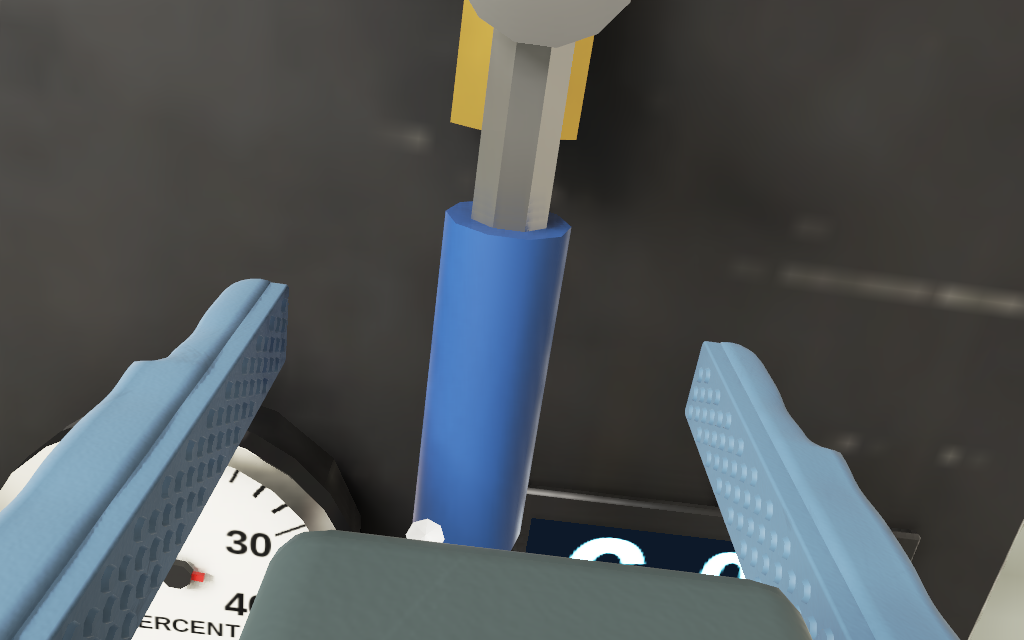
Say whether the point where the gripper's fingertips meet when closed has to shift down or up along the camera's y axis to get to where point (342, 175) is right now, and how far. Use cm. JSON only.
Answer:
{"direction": "up", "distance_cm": 4.0}

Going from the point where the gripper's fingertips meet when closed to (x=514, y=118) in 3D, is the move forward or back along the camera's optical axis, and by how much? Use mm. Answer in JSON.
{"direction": "back", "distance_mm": 34}

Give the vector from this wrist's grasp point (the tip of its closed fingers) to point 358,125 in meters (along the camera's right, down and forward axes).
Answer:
(-0.031, -0.050, 0.024)

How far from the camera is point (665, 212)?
0.20m

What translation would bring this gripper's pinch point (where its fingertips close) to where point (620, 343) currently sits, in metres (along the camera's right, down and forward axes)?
(0.031, 0.000, 0.046)

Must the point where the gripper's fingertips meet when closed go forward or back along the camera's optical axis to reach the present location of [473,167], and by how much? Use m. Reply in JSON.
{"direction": "forward", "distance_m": 0.028}

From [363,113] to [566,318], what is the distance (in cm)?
6.9

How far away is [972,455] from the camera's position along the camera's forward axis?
22.8cm

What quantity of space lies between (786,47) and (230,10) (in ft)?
0.40

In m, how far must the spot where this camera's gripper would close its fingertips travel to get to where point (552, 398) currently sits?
0.06

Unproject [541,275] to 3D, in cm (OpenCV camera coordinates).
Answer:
(0.5, -0.7, 14.3)

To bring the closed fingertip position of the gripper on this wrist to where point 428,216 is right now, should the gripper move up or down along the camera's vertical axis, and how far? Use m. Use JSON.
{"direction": "up", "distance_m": 0.031}

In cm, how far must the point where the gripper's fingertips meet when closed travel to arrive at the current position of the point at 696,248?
6.4

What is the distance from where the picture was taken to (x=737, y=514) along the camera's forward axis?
13.3 cm

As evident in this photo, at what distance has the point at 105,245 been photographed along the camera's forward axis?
20.4cm

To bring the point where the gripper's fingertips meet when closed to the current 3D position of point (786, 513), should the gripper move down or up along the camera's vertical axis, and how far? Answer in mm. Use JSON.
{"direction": "down", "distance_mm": 21}

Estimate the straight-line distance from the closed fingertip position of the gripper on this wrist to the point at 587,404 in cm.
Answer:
6.0

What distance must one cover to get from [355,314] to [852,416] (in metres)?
0.13

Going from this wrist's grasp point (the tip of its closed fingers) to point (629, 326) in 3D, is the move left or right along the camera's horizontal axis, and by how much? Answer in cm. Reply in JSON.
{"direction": "right", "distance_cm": 3.3}

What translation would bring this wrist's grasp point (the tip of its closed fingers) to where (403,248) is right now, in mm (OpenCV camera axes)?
(-22, -23, 36)
